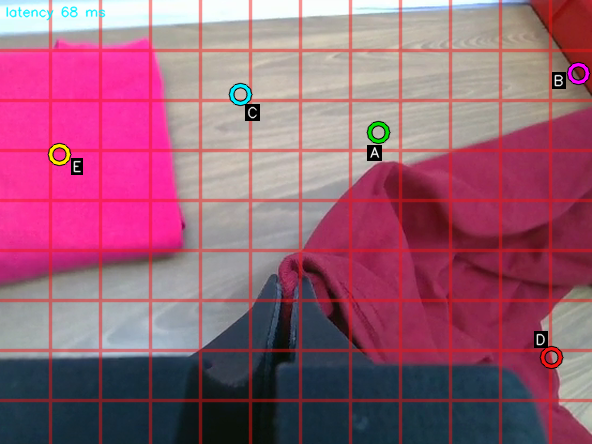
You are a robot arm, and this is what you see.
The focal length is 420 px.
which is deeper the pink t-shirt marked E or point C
point C

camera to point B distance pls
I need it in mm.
584mm

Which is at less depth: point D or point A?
point D

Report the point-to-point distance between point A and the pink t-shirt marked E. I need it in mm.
309mm

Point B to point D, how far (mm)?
429mm

